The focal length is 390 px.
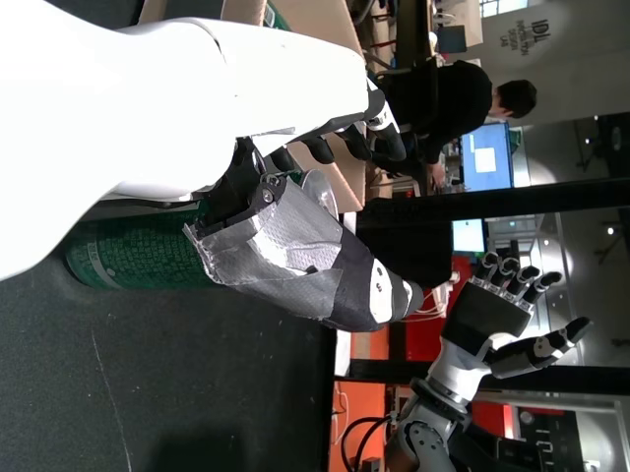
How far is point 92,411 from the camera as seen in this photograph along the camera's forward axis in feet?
0.704

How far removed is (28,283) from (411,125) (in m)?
2.191

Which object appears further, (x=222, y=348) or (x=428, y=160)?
(x=428, y=160)

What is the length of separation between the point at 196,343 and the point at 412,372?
406mm

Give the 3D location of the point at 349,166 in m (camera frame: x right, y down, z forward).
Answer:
(0.027, -0.073, 0.410)

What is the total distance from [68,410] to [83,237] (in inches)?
3.57

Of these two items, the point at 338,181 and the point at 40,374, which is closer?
the point at 40,374

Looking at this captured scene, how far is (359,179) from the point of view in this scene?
0.405 m

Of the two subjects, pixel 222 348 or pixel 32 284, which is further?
pixel 222 348

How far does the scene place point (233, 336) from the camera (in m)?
0.341

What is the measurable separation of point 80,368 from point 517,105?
6.881ft

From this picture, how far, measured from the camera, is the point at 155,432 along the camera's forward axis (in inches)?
10.00

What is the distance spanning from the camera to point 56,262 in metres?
0.203

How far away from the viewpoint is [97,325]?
222 millimetres

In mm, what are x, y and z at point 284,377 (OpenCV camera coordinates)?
(-42, 149, 417)

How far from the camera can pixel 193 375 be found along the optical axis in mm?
291

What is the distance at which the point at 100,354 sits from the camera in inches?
8.75

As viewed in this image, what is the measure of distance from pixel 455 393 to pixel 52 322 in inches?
12.94

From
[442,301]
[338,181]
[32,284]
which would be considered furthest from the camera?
[442,301]

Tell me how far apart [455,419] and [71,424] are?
303mm

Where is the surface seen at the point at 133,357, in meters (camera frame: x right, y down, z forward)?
(-0.118, 0.075, 0.243)

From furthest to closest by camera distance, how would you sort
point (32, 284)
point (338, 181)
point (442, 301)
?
point (442, 301), point (338, 181), point (32, 284)

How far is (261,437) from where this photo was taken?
367mm
